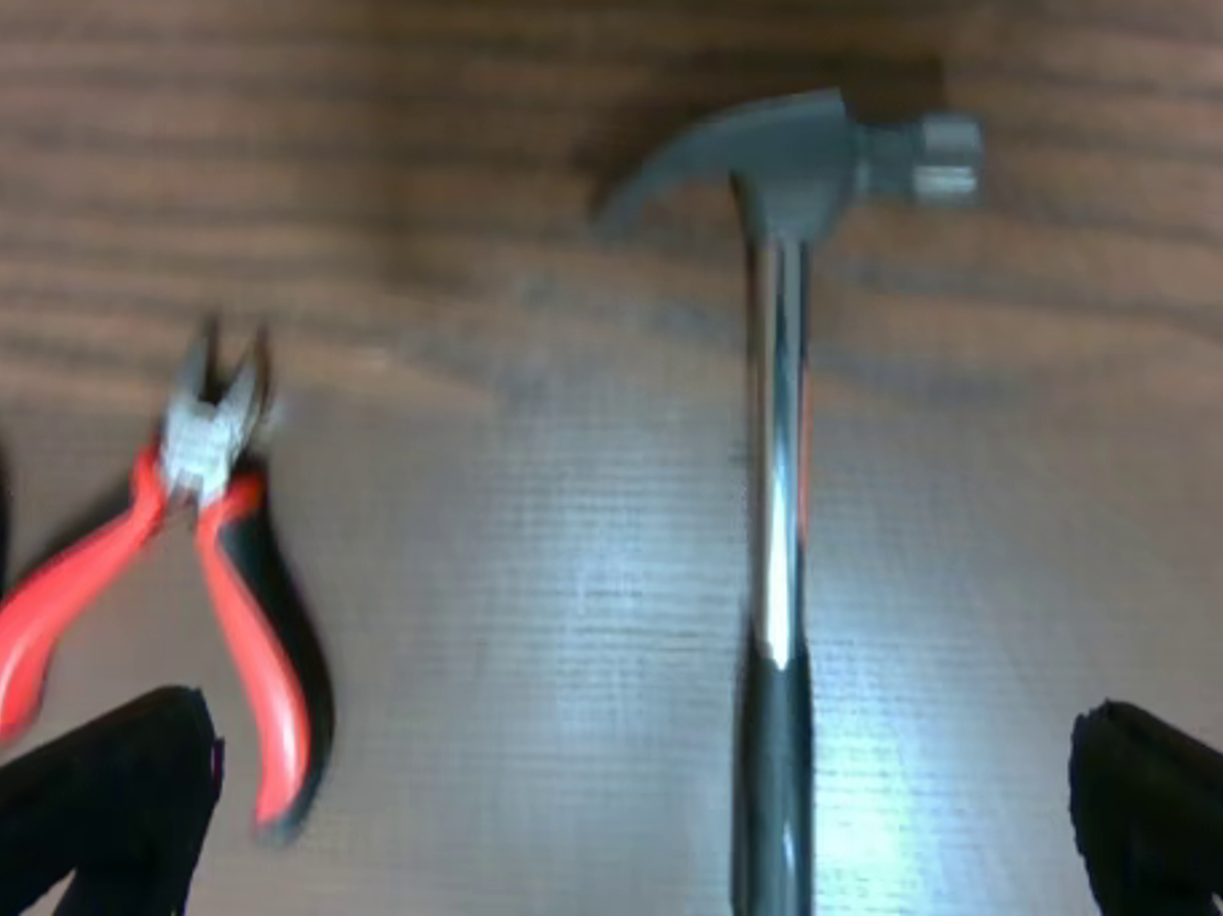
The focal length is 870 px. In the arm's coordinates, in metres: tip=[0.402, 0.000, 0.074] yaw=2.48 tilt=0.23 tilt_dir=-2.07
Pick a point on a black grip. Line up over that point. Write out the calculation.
Black grip: pixel (777, 697)
Spot straight below the gripper: (659, 509)
Error right in the image: about 0.025 m
Error up in the image: about -0.037 m
Image right, in the arm's axes = (cos(yaw), sin(yaw)) = (cos(2.48), sin(2.48)) = (-0.789, 0.614)
Image up, in the arm's axes = (-sin(yaw), cos(yaw)) = (-0.614, -0.789)
Move = error right * image right + error up * image up = 0.025 * (-0.789, 0.614) + (-0.037) * (-0.614, -0.789) = (0.003, 0.045) m
New position = tip + move = (0.402, 0.000) + (0.003, 0.045) = (0.405, 0.045) m
Distance to move = sqrt(0.003^2 + 0.045^2) = 0.045 m
Lined up before the move (within 0.02 m)? 0.045 >= 0.02, so no
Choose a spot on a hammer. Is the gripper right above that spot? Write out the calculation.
Hammer: pixel (806, 162)
Spot straight below the gripper: (659, 509)
Error right in the image: about 0.024 m
Error up in the image: about 0.067 m
Image right, in the arm's axes = (cos(yaw), sin(yaw)) = (cos(2.48), sin(2.48)) = (-0.789, 0.614)
Image up, in the arm's axes = (-sin(yaw), cos(yaw)) = (-0.614, -0.789)
Move = error right * image right + error up * image up = 0.024 * (-0.789, 0.614) + 0.067 * (-0.614, -0.789) = (-0.060, -0.038) m
New position = tip + move = (0.402, 0.000) + (-0.060, -0.038) = (0.342, -0.038) m
Distance to move = sqrt((-0.060)^2 + (-0.038)^2) = 0.071 m
Lined up (within 0.02 m)? 0.071 >= 0.02, so no
